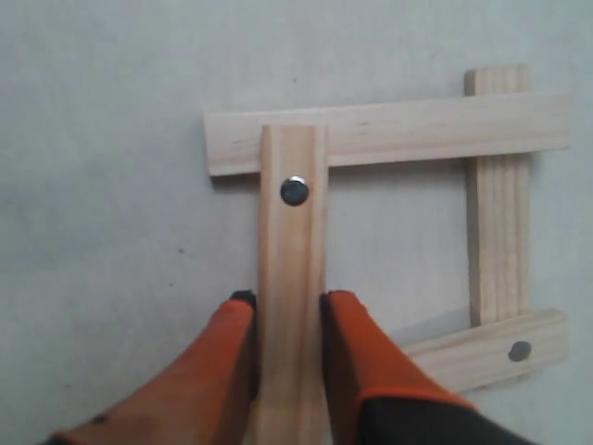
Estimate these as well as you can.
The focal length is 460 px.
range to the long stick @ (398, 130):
12.9 centimetres.
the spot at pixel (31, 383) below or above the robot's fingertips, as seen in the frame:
Below.
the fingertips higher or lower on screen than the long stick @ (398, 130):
Lower.
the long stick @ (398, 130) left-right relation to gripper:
Right.
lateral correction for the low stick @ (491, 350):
Right.
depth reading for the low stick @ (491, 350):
15.3 centimetres.
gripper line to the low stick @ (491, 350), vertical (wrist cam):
Down: 2.7 centimetres.
